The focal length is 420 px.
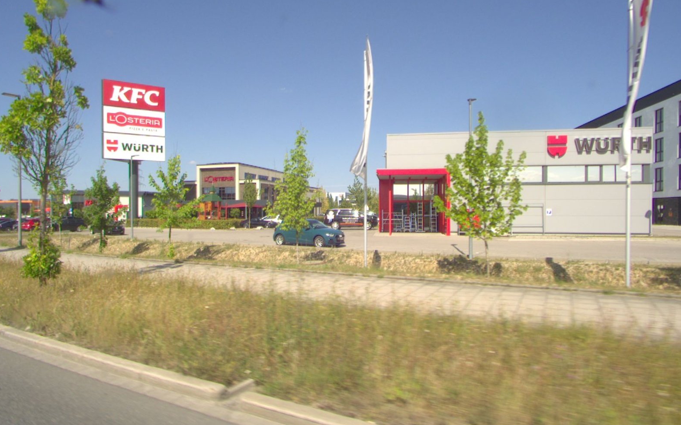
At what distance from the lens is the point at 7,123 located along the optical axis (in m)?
7.13

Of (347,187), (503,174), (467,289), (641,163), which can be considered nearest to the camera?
(467,289)

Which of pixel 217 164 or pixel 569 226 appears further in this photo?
pixel 217 164

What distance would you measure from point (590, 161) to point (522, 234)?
6122 mm

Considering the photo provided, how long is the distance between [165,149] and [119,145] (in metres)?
6.16

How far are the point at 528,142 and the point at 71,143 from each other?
27.0 m

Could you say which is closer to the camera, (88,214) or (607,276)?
(607,276)

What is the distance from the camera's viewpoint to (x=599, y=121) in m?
62.9

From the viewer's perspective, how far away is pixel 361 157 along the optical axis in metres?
12.7

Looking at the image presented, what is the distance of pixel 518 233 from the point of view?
28575 millimetres

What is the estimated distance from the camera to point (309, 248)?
69.3 ft

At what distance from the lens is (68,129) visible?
26.5 ft

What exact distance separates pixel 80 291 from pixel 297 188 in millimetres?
9501

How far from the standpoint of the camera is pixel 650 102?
50565mm

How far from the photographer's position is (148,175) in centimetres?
1966

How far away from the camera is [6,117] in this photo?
7.19 meters

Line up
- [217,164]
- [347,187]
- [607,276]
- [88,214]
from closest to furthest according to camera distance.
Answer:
[607,276], [88,214], [347,187], [217,164]

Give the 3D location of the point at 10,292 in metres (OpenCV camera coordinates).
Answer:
(-5.12, 1.19, 6.36)

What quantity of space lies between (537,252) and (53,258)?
696 inches

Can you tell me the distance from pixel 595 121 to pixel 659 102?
15.1m

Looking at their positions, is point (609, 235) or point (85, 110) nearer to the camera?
point (85, 110)

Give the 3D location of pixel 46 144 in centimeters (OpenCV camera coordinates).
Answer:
(-563, -125, 787)

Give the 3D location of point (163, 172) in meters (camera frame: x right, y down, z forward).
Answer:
(-8.30, -1.79, 19.52)
